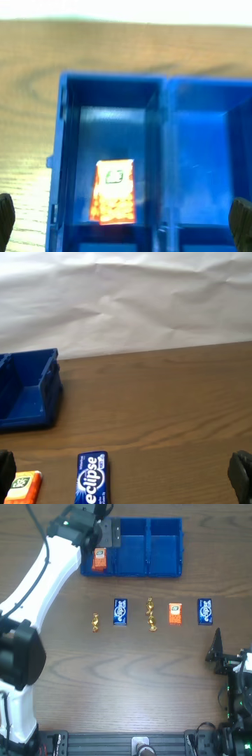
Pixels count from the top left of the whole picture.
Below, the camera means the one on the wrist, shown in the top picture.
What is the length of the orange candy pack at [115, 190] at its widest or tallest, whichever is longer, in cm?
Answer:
6.0 centimeters.
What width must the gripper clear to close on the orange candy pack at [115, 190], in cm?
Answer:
4.0 centimeters.
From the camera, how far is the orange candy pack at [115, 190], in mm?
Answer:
215 millimeters.
